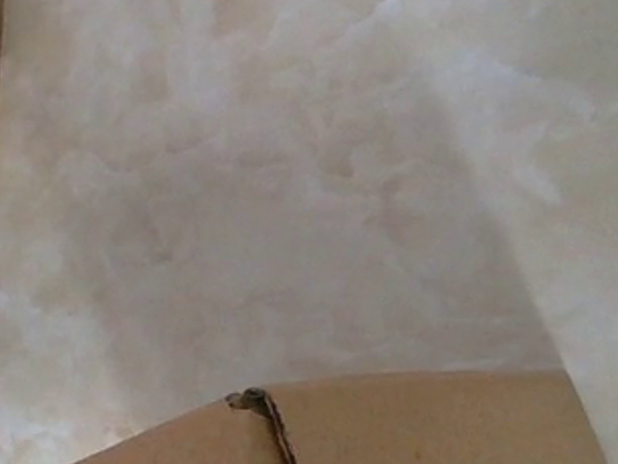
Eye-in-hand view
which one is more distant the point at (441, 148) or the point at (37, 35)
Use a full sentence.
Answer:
As for the point at (441, 148) and the point at (37, 35), the farther away is the point at (37, 35).
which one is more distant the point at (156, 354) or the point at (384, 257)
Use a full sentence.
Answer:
As for the point at (156, 354) and the point at (384, 257), the farther away is the point at (156, 354).
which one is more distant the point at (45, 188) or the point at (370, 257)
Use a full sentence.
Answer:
As for the point at (45, 188) and the point at (370, 257), the farther away is the point at (45, 188).
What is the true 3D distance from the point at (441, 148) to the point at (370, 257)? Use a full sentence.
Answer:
The real-world distance between the point at (441, 148) and the point at (370, 257) is approximately 1.7 inches.
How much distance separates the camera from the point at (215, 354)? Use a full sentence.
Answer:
Measured from the camera, the point at (215, 354) is 11.9 inches away.
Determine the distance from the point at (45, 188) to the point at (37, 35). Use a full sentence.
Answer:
The 3D distance between the point at (45, 188) and the point at (37, 35) comes to 3.0 inches.
